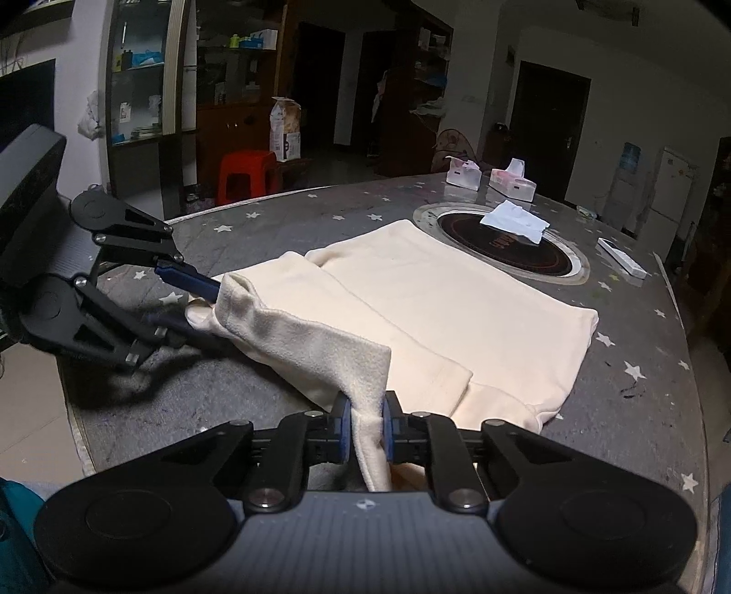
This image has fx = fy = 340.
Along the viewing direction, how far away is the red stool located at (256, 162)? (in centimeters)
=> 178.5 centimeters
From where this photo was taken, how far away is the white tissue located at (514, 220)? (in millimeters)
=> 598 millimeters
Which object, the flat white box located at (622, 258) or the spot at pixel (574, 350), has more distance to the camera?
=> The flat white box located at (622, 258)
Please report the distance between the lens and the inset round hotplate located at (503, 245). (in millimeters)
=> 498 millimeters
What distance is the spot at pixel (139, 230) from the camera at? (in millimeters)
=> 200 millimeters
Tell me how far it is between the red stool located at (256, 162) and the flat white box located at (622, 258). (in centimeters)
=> 188.0 centimeters
